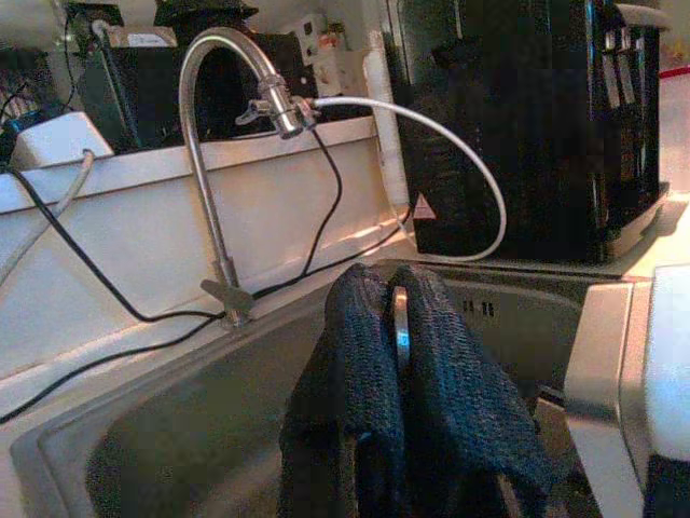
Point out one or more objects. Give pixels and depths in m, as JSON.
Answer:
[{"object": "thin metal utensil", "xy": [400, 316], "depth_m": 0.075}]

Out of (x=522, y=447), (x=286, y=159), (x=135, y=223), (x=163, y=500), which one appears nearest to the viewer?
(x=522, y=447)

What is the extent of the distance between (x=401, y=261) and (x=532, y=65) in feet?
1.10

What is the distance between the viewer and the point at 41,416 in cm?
43.4

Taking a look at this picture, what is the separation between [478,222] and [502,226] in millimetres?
44

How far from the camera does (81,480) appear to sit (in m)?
0.34

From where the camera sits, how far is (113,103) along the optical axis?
0.58m

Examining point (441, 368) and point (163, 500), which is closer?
point (441, 368)

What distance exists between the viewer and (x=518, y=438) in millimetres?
59

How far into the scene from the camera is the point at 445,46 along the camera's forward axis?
1.858ft

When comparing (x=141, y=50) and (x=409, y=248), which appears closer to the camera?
(x=141, y=50)

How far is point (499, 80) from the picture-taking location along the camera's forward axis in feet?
1.74

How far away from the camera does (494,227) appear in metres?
0.61

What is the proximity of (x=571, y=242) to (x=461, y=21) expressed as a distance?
0.31 meters

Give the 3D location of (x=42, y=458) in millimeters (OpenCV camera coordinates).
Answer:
(-263, 170, 372)

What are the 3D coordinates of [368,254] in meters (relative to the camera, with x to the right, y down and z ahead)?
(0.036, -0.011, 0.770)

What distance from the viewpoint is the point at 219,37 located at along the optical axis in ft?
1.39

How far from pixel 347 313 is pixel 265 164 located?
0.62 metres
